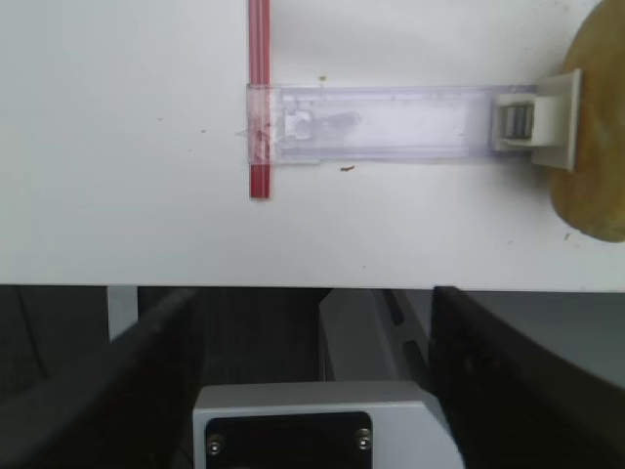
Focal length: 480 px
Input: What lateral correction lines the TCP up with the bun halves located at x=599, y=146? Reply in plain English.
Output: To be in line with the bun halves located at x=599, y=146, the fingertips should slide 10.2 centimetres to the right.
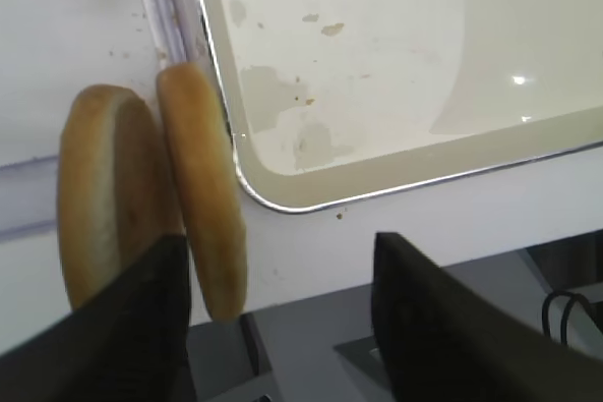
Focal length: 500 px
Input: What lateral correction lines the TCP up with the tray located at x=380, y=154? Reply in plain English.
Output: To be in line with the tray located at x=380, y=154, the fingertips should slide 5.1 centimetres to the right.
